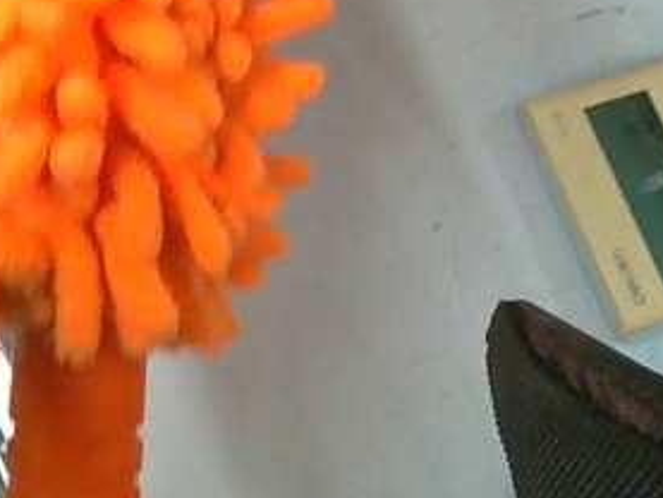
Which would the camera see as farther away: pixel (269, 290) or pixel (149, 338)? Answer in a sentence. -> As for pixel (269, 290) and pixel (149, 338), the farther away is pixel (269, 290).
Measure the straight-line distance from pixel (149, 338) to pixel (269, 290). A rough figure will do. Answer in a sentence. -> Between pixel (149, 338) and pixel (269, 290), the distance is 15 centimeters.
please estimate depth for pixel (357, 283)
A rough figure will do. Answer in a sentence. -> Pixel (357, 283) is at a depth of 29 centimeters.
